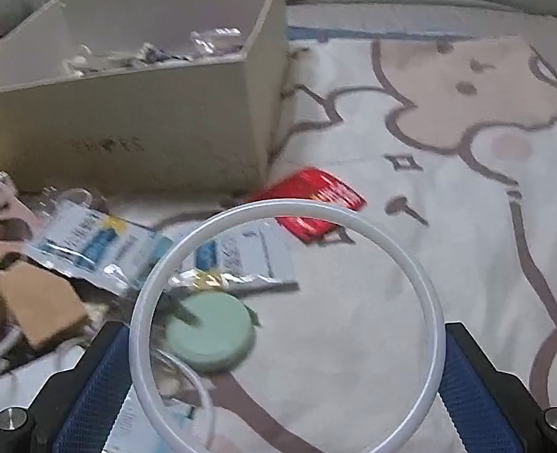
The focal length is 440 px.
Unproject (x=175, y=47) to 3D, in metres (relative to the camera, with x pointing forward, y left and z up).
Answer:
(0.529, 0.134, 0.230)

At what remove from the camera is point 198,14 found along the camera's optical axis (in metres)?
0.496

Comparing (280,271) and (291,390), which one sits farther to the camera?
(280,271)

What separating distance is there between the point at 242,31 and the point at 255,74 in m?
0.236

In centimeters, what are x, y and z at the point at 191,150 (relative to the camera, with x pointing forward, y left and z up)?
(33.1, 6.7, 5.8)

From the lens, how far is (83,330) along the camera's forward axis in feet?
0.803

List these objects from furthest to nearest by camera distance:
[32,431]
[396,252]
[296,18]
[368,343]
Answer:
[296,18] > [368,343] > [396,252] > [32,431]

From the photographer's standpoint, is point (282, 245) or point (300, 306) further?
point (282, 245)

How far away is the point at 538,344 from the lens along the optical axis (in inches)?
8.89

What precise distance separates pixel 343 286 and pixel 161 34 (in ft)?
1.376

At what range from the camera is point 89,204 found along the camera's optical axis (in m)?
0.312

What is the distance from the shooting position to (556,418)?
6.7cm

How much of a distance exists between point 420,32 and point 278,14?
0.325 m

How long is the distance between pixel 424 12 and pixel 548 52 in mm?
246

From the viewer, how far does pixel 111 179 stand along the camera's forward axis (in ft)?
1.182

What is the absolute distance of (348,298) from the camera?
0.878 ft

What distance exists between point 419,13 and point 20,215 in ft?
2.332

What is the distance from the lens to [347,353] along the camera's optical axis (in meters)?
0.240

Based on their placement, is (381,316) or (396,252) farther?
(381,316)

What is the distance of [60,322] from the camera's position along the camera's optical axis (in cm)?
23.6

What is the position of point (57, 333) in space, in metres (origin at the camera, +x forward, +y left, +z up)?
(0.233, 0.129, -0.063)

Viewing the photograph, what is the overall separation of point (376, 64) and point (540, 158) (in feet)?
0.752

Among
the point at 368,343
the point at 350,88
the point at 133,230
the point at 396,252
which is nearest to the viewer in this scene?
the point at 396,252
